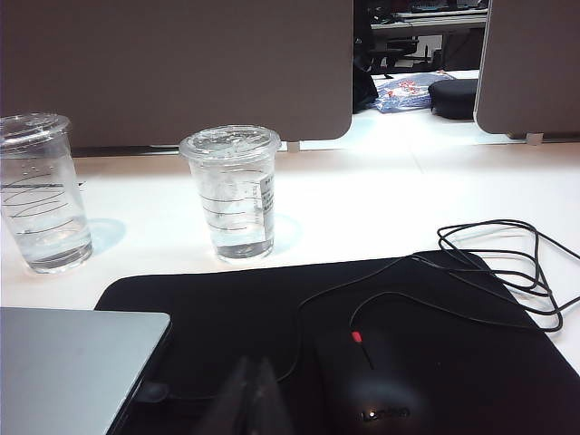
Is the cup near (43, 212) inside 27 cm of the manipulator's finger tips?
nope
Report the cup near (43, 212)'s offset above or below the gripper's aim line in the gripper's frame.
12.3 cm down
